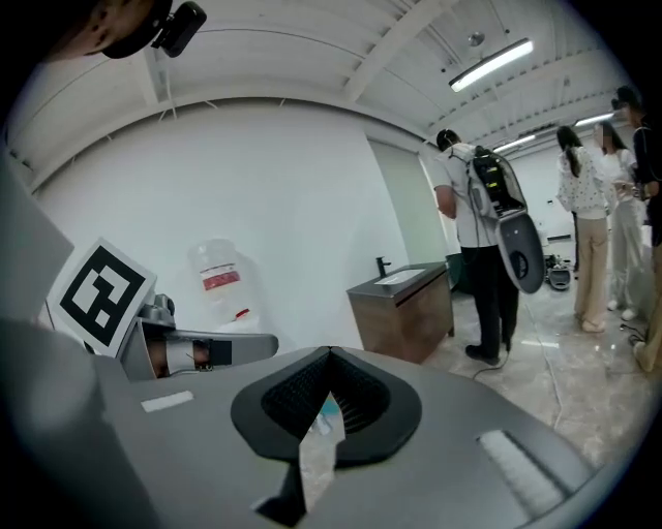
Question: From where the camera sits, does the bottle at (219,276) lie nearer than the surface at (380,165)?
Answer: yes

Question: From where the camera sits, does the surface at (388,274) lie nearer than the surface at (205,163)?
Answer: no

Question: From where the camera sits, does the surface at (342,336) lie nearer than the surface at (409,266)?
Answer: yes

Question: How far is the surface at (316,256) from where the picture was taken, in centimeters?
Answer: 113.3

